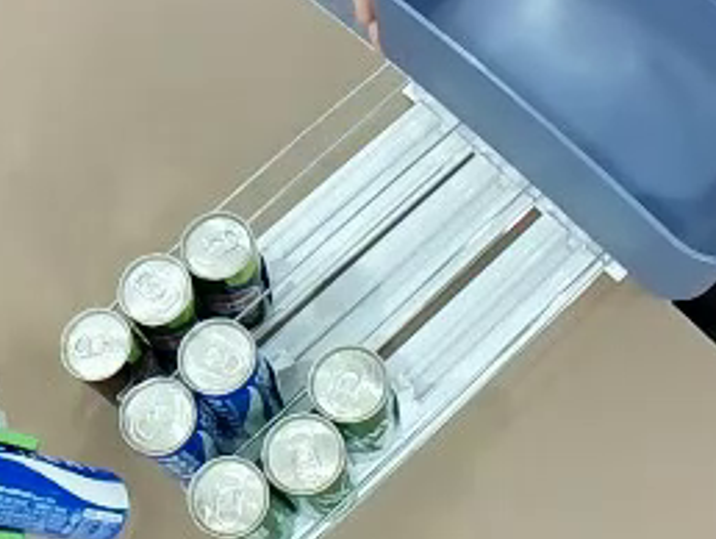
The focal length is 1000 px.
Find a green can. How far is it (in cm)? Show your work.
Location: (301, 451)
Opposite edges: (297, 414), (312, 507)
Span in pixels = √((312 - 297)² + (507 - 414)²) = 94 px
True span ≈ 5.9 cm
Depth = focal length · true span / span in pixels = 1000 · 5.9 / 94 = 62.8 cm
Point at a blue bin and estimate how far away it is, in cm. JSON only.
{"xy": [628, 34], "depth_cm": 61.8}
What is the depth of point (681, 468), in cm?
71.6
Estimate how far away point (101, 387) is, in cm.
68.4
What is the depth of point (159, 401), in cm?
63.7
